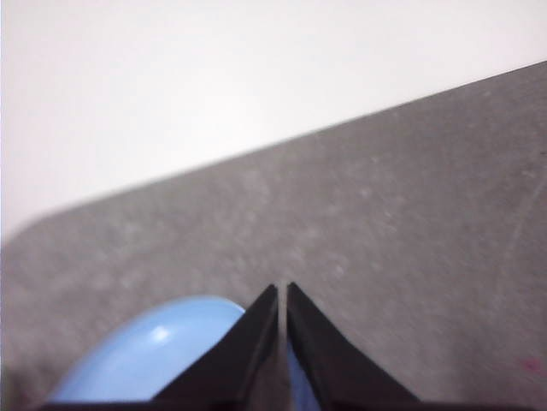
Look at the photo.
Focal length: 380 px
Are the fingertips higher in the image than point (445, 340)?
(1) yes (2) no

1

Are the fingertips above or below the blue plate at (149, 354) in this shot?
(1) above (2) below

1

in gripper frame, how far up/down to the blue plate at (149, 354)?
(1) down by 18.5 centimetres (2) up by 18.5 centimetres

1

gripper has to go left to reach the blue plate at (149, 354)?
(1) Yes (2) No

1

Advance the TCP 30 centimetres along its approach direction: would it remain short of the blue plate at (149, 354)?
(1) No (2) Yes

1

